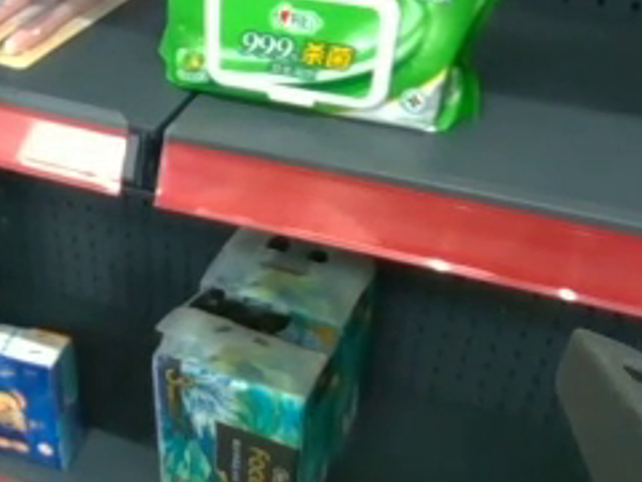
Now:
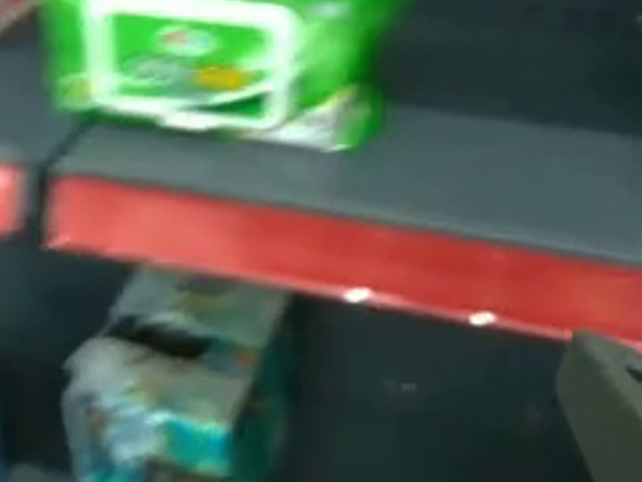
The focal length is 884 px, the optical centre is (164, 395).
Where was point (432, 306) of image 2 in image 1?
[516, 280]
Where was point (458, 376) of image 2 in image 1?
[532, 372]
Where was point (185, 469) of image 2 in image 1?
[260, 438]
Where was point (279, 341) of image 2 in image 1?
[358, 322]
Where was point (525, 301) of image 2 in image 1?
[610, 280]
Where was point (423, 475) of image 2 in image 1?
[491, 467]
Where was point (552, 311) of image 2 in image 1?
[637, 291]
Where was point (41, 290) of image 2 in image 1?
[137, 259]
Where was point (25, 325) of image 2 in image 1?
[108, 299]
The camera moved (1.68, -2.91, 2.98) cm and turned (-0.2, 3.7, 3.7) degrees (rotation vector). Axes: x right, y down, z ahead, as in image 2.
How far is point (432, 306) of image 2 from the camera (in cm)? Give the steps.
Match in image 1: (516, 280)
Lens distortion: small
With the camera's turn undone = (516, 280) rotated by (0.2, -3.7, -3.7) degrees = (444, 259)
Shift in y = 259 - 306 = -47 px
Pixels from centre = 259 - 395 = -136 px
Depth = (focal length · move down - pixels from centre · move ahead) / shift = (884 · (-2.91) - (-136) · 2.98) / (-47) = (-2572.44 - (-405.28)) / (-47) = -2167.16 / (-47) = 46.1 cm
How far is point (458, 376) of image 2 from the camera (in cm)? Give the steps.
Match in image 1: (532, 372)
Lens distortion: small
With the camera's turn undone = (532, 372) rotated by (0.2, -3.7, -3.7) degrees = (464, 348)
Shift in y = 348 - 376 = -28 px
Pixels from centre = 348 - 395 = -47 px
Depth = (focal length · move down - pixels from centre · move ahead) / shift = (884 · (-2.91) - (-47) · 2.98) / (-28) = (-2572.44 - (-140.06)) / (-28) = -2432.38 / (-28) = 86.9 cm
